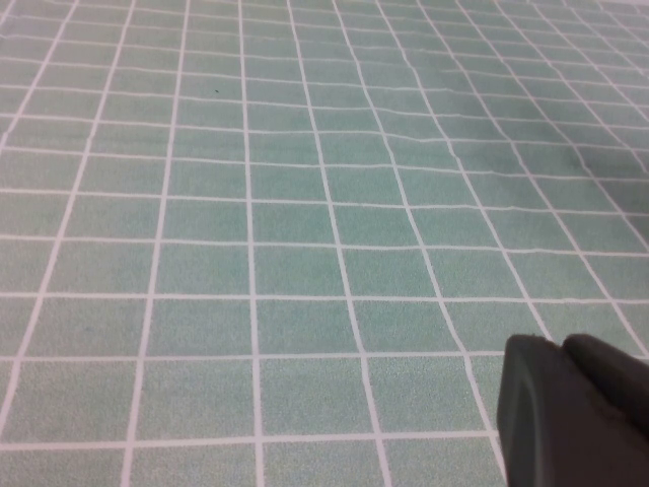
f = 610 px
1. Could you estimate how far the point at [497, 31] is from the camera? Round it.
Roughly 57 cm.
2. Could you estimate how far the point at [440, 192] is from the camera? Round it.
Roughly 36 cm.
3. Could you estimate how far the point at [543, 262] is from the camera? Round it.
Roughly 32 cm.
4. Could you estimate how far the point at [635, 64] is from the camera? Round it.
Roughly 55 cm.
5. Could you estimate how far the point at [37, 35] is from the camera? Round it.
Roughly 45 cm.
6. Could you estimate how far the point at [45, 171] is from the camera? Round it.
Roughly 33 cm.
